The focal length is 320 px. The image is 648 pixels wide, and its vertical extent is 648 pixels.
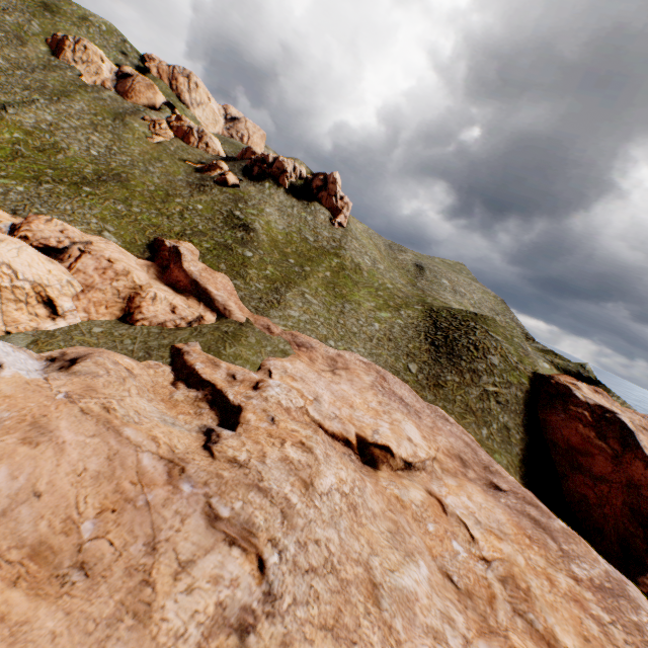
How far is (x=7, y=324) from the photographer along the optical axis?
2405 cm

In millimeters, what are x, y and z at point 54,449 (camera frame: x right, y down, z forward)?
(-11158, 5171, 13398)

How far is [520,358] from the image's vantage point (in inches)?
1650

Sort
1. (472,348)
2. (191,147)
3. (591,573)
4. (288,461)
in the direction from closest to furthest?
(288,461) < (591,573) < (472,348) < (191,147)

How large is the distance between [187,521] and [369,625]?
26.4ft

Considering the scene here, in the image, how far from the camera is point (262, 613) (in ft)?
36.3

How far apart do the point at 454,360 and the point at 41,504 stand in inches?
1489

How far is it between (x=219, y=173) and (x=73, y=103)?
29.0 m

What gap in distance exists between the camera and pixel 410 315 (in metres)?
47.9

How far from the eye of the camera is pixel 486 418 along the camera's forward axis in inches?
1364

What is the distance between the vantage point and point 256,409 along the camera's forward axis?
1994cm

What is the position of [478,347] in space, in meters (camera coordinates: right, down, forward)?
(19.54, 3.01, 41.00)

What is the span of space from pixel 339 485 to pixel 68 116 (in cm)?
7578

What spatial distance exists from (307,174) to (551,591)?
73.4m

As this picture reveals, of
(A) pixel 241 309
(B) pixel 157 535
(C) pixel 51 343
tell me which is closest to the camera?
(B) pixel 157 535

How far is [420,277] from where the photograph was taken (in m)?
71.8

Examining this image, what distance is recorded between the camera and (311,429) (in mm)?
19594

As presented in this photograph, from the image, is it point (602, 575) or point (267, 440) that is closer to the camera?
point (267, 440)

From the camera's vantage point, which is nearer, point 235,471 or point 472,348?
point 235,471

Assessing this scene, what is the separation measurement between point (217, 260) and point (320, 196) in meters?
34.7

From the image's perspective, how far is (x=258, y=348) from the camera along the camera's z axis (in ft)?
99.3

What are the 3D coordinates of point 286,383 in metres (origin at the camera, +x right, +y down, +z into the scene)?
(-3.05, 4.76, 26.02)

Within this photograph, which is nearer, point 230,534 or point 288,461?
point 230,534
